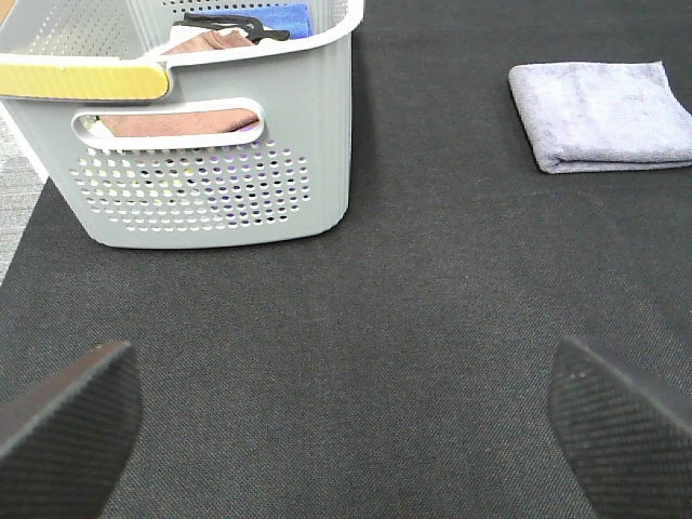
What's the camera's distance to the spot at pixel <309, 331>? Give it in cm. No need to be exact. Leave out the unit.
39
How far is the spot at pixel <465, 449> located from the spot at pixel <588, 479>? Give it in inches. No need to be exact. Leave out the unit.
10
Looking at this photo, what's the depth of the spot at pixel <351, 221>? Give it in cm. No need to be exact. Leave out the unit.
46
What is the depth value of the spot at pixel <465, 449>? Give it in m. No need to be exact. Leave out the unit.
0.34
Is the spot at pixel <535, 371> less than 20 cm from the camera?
No
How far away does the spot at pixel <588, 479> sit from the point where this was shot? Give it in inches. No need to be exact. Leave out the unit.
4
